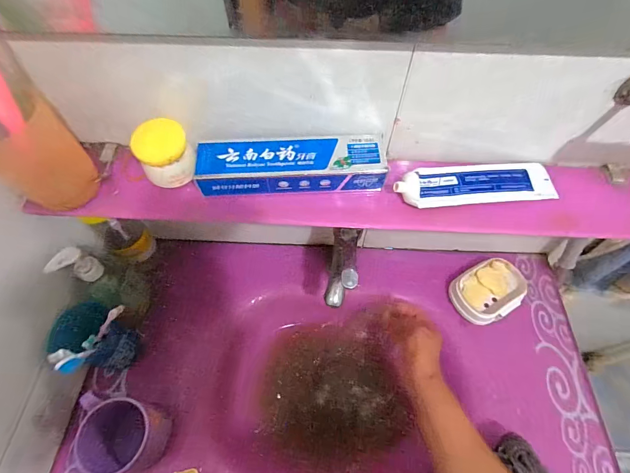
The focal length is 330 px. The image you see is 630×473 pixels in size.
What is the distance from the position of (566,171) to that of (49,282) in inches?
26.43

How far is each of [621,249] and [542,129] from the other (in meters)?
0.33

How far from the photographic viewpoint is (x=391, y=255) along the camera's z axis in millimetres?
636

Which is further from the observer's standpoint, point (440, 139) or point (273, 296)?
point (273, 296)

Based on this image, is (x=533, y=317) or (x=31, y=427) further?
(x=533, y=317)

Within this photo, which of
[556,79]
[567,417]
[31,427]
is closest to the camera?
[556,79]

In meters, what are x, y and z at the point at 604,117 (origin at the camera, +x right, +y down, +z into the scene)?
(0.319, -0.131, 0.367)

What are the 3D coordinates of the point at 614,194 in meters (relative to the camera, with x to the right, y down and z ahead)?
(0.360, -0.050, 0.401)

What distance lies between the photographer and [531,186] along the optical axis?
40.8 cm

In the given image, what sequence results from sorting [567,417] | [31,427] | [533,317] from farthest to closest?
[533,317]
[567,417]
[31,427]

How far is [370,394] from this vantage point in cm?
56.2

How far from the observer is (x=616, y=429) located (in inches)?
50.84

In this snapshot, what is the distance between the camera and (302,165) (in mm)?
374

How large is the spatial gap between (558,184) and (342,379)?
1.438 feet

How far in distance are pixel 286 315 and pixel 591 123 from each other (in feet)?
1.70

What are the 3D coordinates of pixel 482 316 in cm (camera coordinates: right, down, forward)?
(27.9, 13.4, 55.5)

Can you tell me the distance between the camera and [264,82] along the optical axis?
0.35 meters

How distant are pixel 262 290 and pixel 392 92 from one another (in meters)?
0.42

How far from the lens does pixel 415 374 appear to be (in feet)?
1.49

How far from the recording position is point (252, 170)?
0.38m

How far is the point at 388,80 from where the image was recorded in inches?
13.67

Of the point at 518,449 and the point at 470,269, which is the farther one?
the point at 470,269

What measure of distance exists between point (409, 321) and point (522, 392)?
21.0 cm
